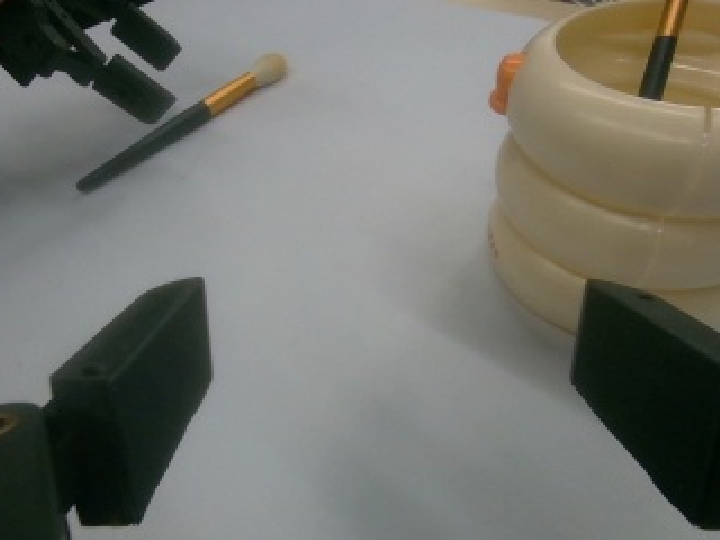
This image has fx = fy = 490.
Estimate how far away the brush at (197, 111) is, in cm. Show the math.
Physical span ≈ 17.5 cm
Edge pixels: (78, 184), (284, 59)
Apparent span = √((284 - 78)² + (184 - 59)²) = 241 px
Depth = focal length · physical span / apparent span = 490 · 17.5 / 241 = 35.6 cm
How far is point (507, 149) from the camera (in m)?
0.184
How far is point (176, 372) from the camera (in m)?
0.082
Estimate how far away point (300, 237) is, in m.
0.257
